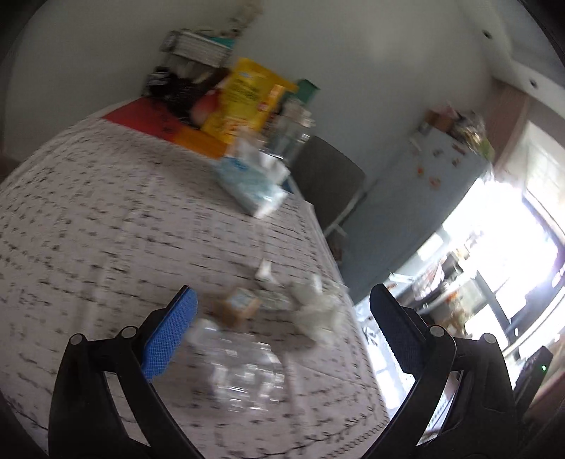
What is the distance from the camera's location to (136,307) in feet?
0.586

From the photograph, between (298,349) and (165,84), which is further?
(165,84)

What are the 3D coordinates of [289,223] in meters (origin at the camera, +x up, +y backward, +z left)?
(0.006, -0.503, -0.018)

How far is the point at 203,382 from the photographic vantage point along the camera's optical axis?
163 millimetres

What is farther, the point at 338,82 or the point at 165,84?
the point at 338,82

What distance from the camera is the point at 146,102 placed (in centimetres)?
57.1

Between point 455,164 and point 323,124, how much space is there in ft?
2.536

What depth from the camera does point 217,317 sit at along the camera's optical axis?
9.12 inches

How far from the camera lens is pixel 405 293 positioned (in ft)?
5.132

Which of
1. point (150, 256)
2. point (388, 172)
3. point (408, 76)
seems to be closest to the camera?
point (150, 256)

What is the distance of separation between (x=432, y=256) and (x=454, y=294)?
194.5cm

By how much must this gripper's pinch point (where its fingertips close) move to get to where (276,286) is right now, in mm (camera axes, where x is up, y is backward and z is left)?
(-59, -199, 8)

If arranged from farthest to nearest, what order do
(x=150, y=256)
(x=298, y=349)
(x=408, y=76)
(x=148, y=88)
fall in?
(x=408, y=76)
(x=148, y=88)
(x=298, y=349)
(x=150, y=256)

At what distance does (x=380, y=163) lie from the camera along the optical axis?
4.025 feet

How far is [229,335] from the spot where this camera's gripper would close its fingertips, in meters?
0.143

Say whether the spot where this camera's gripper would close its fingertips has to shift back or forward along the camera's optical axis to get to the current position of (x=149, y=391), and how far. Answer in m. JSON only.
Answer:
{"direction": "back", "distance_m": 0.091}

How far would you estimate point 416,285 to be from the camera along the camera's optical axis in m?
1.470

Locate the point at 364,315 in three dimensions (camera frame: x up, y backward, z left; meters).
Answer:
(-0.664, -1.449, -0.618)

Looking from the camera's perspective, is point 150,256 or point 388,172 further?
point 388,172

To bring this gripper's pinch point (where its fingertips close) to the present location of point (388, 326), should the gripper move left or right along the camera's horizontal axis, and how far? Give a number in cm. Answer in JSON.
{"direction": "right", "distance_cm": 5.0}

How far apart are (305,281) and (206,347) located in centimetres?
22.5

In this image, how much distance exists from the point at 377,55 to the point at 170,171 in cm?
112.5

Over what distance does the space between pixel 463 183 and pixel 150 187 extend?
1.294 metres

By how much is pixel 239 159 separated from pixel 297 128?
11.39 inches

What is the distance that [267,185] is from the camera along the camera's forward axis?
43.1cm

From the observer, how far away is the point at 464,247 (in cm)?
167.1

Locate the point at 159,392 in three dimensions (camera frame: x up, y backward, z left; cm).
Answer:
(-15.0, -12.9, 11.1)
